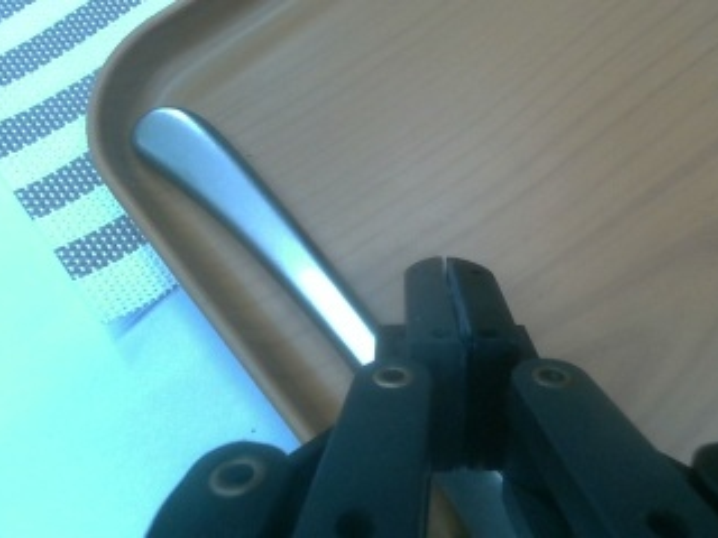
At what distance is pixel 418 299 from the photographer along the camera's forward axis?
0.285ft

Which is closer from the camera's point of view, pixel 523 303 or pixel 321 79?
pixel 523 303

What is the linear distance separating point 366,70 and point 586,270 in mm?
80

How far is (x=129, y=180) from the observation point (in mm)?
125

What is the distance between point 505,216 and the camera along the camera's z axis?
12.2cm

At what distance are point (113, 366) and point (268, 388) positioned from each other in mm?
43

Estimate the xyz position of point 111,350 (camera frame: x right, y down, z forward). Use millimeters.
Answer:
(-60, 20, 122)

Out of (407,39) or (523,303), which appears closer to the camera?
(523,303)

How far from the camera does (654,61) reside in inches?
5.10

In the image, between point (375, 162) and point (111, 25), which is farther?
point (111, 25)

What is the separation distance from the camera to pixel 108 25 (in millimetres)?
150

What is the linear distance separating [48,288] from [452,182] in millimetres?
105

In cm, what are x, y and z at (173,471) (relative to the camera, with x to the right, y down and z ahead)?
(-4.2, 4.6, 11.4)

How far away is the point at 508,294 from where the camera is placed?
0.116 m

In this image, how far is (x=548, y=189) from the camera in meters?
0.122

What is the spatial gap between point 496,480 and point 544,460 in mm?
32

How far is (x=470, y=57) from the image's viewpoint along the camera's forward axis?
134mm

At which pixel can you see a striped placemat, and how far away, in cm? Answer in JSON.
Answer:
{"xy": [34, 124], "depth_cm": 14.2}
